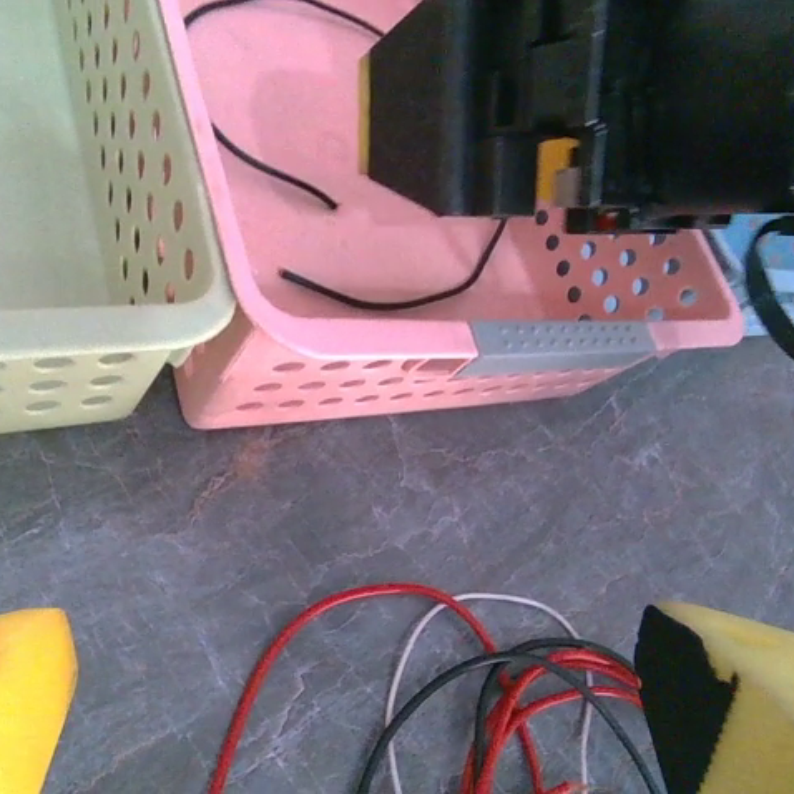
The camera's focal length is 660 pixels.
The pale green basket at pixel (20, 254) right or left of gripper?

Left.

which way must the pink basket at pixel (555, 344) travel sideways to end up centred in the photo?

Left.

